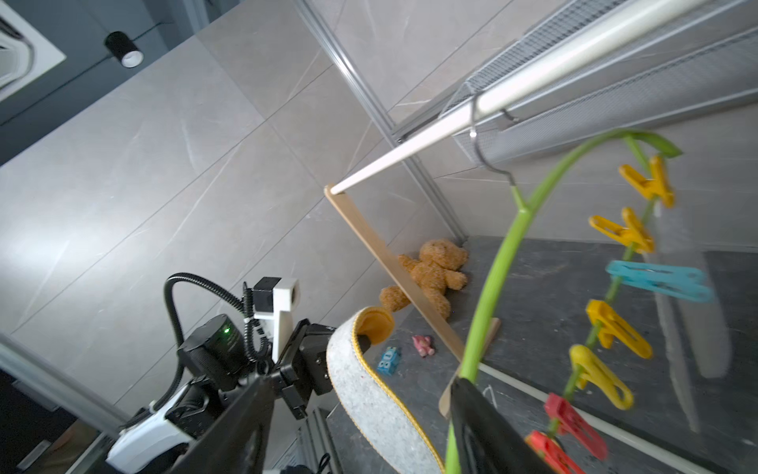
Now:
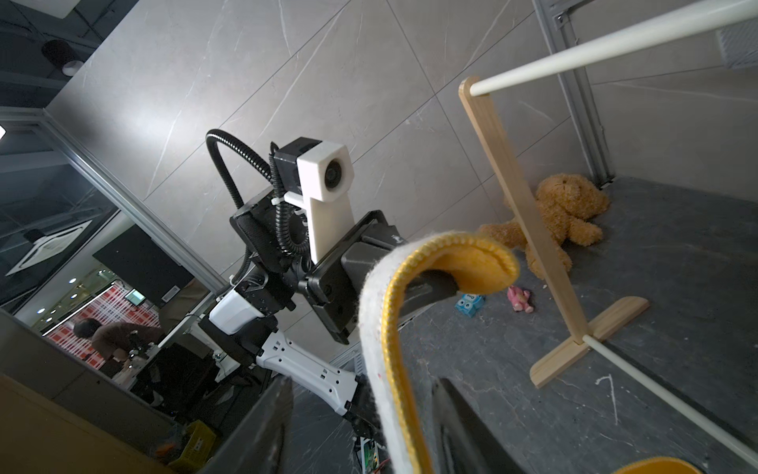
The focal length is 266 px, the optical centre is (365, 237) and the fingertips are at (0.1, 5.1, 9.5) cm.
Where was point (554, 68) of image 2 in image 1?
[374, 171]
